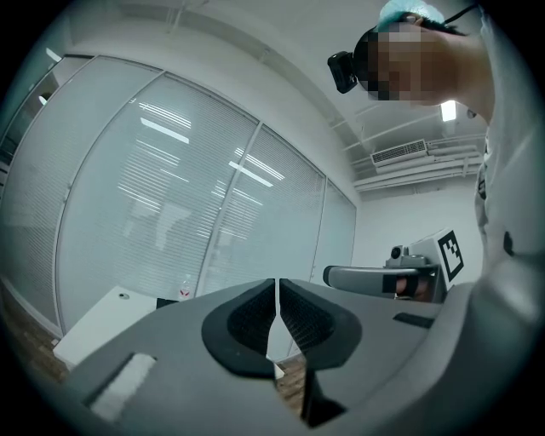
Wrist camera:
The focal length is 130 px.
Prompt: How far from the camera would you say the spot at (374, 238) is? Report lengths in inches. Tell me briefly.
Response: In camera coordinates, the spot at (374, 238) has a depth of 81.0in.

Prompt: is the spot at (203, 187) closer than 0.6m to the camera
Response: no

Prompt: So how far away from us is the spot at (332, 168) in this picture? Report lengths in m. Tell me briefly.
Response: The spot at (332, 168) lies at roughly 1.900m from the camera.

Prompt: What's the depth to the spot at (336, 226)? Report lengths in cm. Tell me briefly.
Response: From the lens, the spot at (336, 226) is about 182.0cm away.

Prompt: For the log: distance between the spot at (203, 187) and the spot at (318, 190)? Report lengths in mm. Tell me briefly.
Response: The spot at (318, 190) lies at a distance from the spot at (203, 187) of about 1347mm.

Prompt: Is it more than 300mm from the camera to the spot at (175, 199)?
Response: yes

